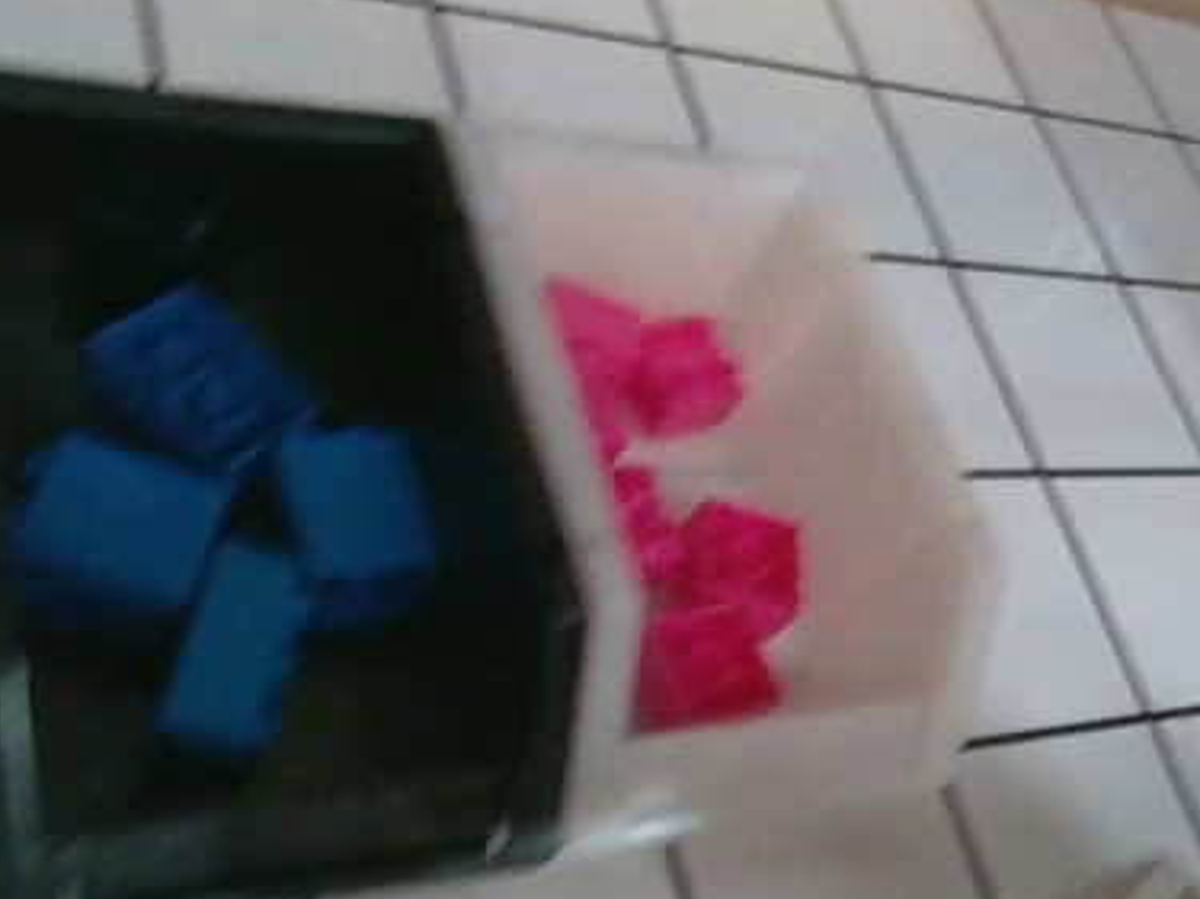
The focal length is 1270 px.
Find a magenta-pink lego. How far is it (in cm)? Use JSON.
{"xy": [635, 478], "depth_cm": 35.9}
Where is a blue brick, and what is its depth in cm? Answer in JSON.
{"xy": [174, 366], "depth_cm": 31.6}
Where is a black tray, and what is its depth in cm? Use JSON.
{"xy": [75, 199], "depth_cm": 28.9}
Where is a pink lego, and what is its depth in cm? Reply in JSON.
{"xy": [744, 551], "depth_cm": 36.9}
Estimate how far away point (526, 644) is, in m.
0.277
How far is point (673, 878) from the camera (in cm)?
33.8
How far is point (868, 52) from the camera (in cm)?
55.9
